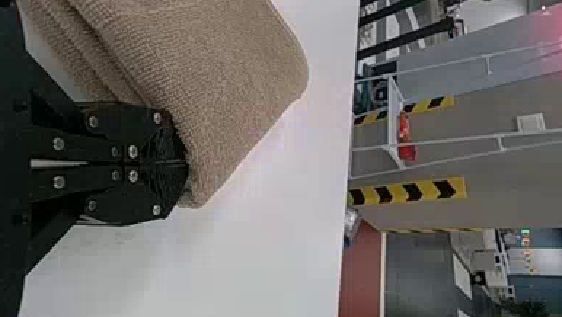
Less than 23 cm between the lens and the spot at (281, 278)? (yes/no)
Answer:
no
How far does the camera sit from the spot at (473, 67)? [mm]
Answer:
Roughly 2078 mm.
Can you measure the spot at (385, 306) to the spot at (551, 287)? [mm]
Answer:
Around 11605 mm, point to point.
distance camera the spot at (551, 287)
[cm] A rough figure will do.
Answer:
Estimated at 1022 cm.
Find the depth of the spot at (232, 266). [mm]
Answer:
I'd say 263 mm.
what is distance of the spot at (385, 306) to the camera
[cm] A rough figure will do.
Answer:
That's 269 cm.
